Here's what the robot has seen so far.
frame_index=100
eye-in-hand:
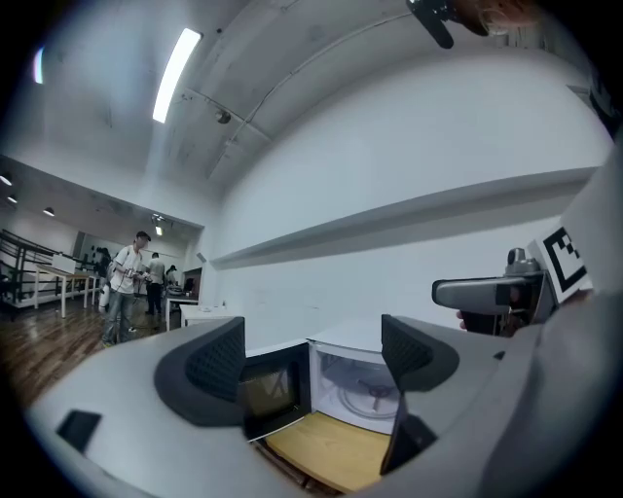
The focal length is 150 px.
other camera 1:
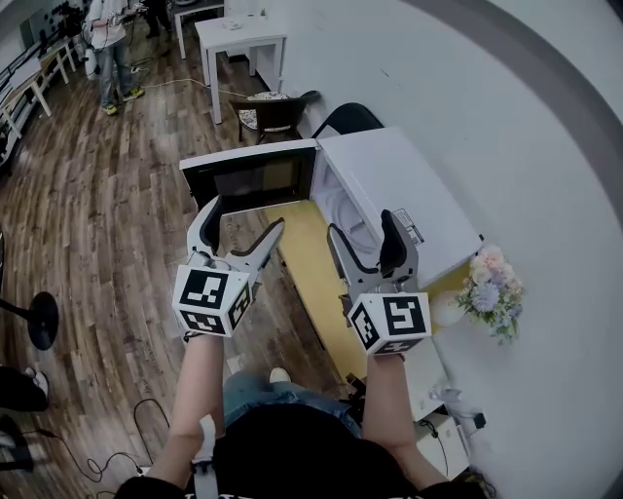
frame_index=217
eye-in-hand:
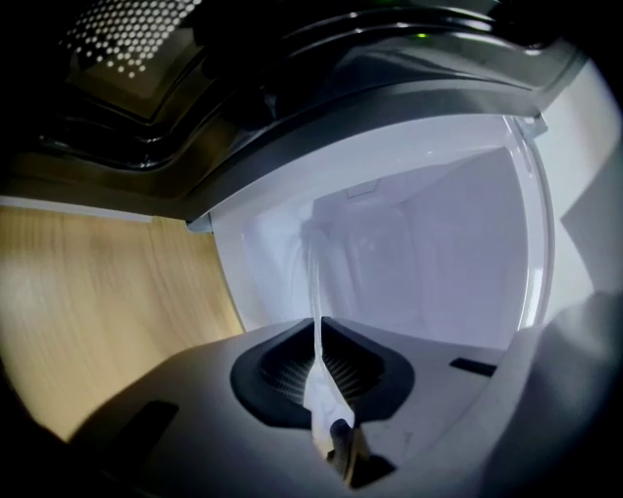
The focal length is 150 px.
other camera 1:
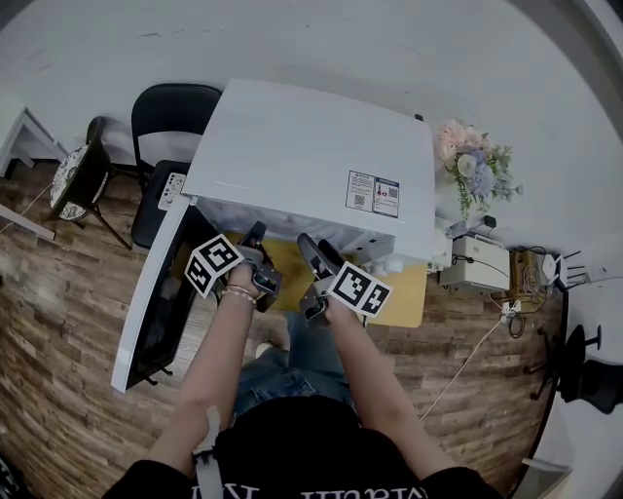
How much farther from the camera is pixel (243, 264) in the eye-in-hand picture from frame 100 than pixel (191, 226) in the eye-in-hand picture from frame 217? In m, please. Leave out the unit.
1.57
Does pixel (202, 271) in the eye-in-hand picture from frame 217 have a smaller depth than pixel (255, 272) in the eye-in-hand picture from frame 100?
yes
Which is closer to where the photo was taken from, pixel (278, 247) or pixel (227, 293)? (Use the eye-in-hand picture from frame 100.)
pixel (278, 247)
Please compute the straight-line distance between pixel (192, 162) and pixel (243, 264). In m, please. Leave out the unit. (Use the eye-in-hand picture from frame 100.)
2.38
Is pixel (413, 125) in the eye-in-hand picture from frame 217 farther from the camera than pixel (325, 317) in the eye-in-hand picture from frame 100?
no
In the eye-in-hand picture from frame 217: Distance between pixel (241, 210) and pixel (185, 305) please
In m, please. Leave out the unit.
0.08
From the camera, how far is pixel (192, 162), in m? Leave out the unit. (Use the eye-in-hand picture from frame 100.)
2.08
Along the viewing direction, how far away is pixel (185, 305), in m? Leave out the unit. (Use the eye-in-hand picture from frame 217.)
0.08
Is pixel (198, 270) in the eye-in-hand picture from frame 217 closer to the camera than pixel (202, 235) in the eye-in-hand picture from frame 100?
yes
